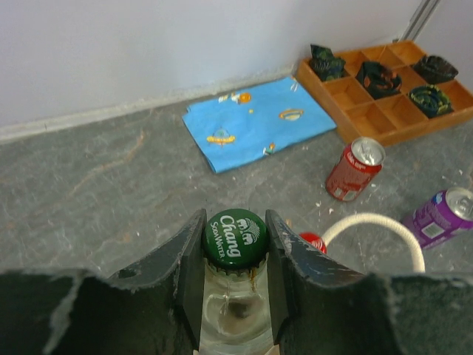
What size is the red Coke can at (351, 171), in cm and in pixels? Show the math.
Actual size: about 11.8 cm
Endpoints: (331, 194), (377, 142)
Apparent size = sqrt((377 - 331)^2 + (194 - 142)^2) = 69 px
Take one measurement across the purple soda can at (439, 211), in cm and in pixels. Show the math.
Actual size: about 6.4 cm
Endpoints: (433, 197), (451, 237)
Apparent size = sqrt((451 - 433)^2 + (237 - 197)^2) = 44 px
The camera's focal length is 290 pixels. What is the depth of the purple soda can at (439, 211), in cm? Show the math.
Distance = focal length * actual size / apparent size = 290 * 6.4 / 44 = 42.2 cm
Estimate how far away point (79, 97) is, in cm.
54.1
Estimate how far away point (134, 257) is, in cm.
44.0
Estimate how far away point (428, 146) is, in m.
0.63
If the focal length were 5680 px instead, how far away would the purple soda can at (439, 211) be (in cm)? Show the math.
Distance = focal length * actual size / apparent size = 5680 * 6.4 / 44 = 826.2 cm
